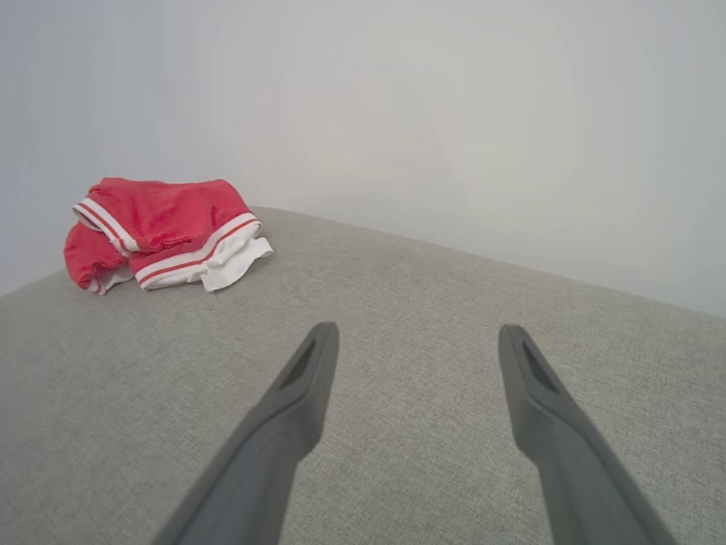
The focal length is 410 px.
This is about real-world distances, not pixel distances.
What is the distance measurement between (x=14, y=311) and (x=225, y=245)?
21.4 cm

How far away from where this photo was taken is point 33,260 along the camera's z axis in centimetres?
85.6

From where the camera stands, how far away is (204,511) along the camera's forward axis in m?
0.063

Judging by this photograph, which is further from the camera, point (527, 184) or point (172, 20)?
point (172, 20)

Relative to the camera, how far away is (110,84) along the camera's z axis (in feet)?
2.806

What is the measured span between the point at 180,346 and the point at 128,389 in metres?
0.045

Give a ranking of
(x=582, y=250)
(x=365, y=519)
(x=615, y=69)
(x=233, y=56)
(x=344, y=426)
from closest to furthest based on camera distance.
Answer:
1. (x=365, y=519)
2. (x=344, y=426)
3. (x=615, y=69)
4. (x=582, y=250)
5. (x=233, y=56)

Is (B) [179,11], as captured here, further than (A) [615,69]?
Yes

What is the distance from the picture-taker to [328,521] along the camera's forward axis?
20.2cm

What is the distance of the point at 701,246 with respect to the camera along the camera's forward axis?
40.3cm

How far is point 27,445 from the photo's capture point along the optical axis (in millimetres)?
281

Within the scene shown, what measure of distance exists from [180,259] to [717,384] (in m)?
0.435

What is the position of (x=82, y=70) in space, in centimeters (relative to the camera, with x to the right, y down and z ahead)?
(-53.1, -38.4, 82.0)

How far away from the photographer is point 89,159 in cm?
87.5

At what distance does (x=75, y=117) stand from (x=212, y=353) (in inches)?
30.25

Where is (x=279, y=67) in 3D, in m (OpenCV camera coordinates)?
(-0.126, -0.313, 0.636)

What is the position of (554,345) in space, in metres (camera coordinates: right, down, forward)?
(0.136, 0.052, 0.277)

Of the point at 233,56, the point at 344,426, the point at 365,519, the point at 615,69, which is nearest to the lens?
the point at 365,519

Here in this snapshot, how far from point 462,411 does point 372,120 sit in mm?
456

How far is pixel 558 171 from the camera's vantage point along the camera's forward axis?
1.513ft

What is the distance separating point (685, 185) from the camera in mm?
389

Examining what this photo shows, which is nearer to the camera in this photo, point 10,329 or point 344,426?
point 344,426

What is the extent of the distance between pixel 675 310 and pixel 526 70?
0.296 m
